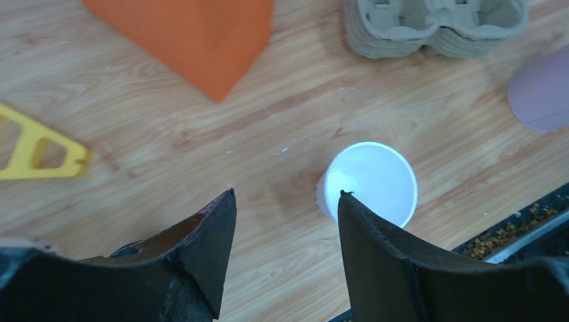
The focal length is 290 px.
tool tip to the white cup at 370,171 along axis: 10.5 centimetres
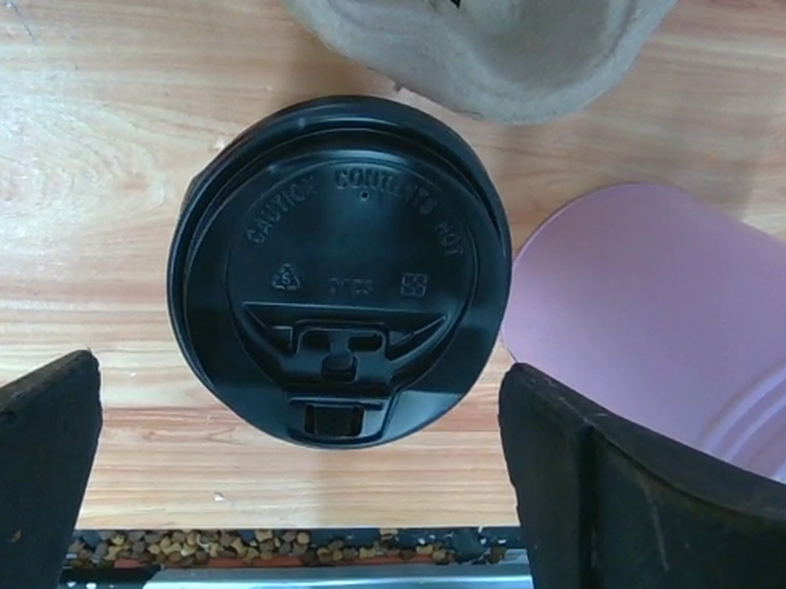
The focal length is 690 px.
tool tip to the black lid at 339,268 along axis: 2.5 centimetres
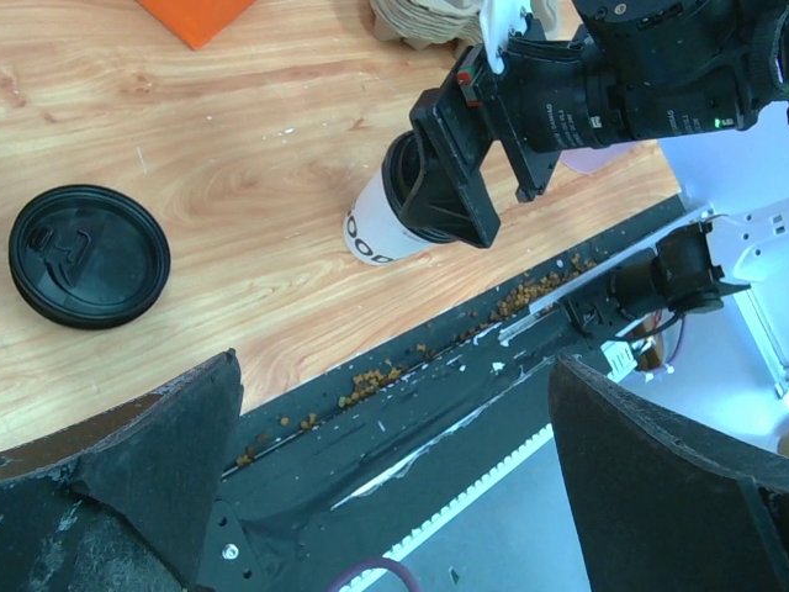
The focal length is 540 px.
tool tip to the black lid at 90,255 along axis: 15.9 centimetres
